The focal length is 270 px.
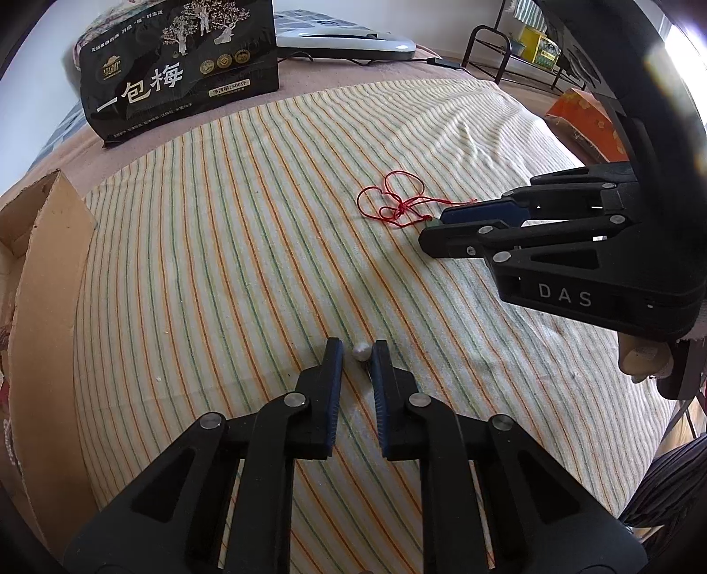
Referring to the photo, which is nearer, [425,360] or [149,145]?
[425,360]

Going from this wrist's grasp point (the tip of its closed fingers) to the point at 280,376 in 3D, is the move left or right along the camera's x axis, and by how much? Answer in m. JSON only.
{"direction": "left", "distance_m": 0.033}

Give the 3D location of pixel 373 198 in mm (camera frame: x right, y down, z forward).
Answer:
(12, -51, 168)

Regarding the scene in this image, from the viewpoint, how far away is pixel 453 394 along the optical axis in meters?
0.12

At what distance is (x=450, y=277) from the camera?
148 millimetres

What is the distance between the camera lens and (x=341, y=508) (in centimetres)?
8.8

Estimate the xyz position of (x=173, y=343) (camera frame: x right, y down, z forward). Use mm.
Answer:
(-92, 33, 114)

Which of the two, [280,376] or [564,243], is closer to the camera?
[564,243]

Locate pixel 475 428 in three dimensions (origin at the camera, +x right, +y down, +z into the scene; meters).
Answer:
(0.035, 0.044, 0.065)

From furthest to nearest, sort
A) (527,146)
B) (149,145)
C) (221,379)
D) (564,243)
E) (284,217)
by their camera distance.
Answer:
(527,146) > (149,145) > (284,217) > (221,379) > (564,243)

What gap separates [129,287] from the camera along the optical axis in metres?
0.12

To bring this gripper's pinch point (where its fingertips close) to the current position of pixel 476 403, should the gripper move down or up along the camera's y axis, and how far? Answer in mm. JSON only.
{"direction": "down", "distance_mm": 27}

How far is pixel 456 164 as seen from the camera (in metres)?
0.20

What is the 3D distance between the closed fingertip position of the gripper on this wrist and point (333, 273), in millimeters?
40

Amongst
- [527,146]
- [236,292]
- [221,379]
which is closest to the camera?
[221,379]

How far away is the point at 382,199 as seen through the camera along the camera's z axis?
168 millimetres

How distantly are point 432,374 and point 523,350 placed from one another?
2.39 inches

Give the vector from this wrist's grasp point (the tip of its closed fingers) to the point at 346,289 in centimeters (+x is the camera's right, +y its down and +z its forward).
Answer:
(-0.4, -2.9, 0.8)

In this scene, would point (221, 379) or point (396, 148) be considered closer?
point (221, 379)

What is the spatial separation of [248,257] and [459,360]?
12.3 cm

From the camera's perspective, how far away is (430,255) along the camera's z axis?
152 millimetres

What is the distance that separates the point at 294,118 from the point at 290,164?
6.7cm

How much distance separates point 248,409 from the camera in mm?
105

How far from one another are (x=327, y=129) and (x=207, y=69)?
0.17 metres

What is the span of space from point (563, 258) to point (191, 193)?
0.700 feet

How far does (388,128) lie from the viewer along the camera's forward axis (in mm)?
210

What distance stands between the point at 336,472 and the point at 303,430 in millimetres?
53
